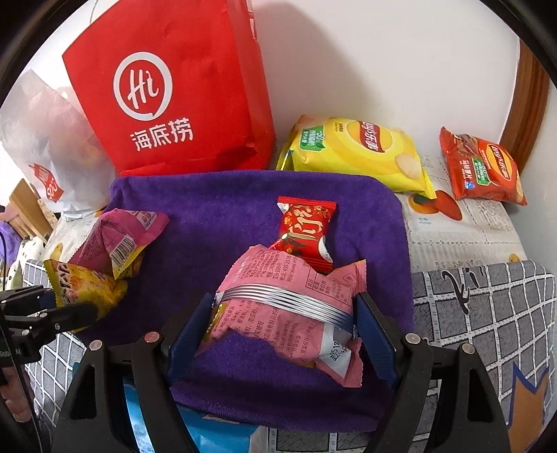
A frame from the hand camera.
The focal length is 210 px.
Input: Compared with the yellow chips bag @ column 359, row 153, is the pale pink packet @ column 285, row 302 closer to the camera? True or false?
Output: true
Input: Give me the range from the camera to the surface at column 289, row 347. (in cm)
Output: approximately 8.3 cm
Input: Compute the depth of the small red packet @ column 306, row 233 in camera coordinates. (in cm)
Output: approximately 17.4 cm
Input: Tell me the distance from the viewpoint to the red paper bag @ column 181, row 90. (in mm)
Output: approximately 151 mm
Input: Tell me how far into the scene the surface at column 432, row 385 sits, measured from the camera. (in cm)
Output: approximately 10.2 cm
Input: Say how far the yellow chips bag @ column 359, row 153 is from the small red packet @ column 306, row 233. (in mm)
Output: approximately 117 mm
